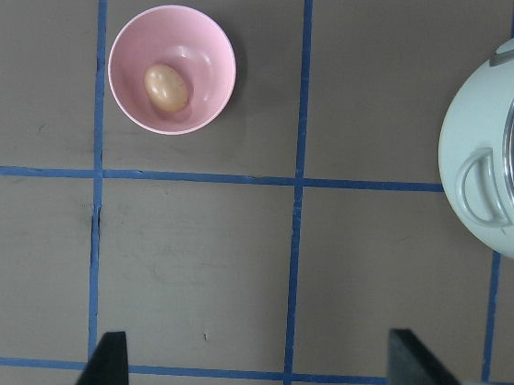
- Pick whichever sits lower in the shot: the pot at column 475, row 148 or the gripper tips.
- The gripper tips
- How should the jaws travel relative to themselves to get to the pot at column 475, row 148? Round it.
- Right 23 centimetres / up 7 centimetres / forward 26 centimetres
